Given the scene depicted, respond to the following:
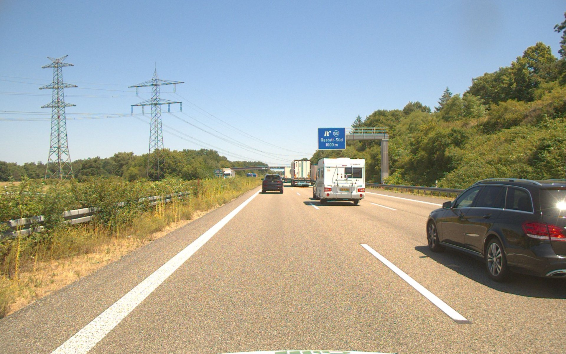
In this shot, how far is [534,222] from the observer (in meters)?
6.28

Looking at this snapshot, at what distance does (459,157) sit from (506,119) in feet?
25.7

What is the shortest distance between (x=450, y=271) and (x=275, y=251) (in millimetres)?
3392

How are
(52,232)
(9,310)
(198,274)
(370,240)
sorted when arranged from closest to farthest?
1. (9,310)
2. (198,274)
3. (52,232)
4. (370,240)

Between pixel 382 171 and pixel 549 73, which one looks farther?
pixel 549 73

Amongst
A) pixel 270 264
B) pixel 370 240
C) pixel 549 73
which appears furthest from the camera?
pixel 549 73

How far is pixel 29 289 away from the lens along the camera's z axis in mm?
6119

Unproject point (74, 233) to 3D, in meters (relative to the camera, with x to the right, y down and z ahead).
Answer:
(-4.15, 1.10, 9.27)

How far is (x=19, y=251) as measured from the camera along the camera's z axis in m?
7.23

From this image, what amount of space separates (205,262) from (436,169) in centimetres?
4814

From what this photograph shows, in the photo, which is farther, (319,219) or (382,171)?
(382,171)

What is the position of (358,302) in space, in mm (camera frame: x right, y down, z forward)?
(863, 1492, 5824)

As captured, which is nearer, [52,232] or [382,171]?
[52,232]

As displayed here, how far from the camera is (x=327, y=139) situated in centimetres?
6811

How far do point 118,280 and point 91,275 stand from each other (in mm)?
571

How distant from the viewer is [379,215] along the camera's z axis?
1887 centimetres

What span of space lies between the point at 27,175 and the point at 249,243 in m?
4.69

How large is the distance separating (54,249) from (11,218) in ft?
3.74

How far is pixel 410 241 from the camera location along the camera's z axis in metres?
11.4

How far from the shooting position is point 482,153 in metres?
44.5

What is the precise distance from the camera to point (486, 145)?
45.5 meters

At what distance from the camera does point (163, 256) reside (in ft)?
29.5

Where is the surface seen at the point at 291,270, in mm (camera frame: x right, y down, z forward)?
(66, 1500, 7760)
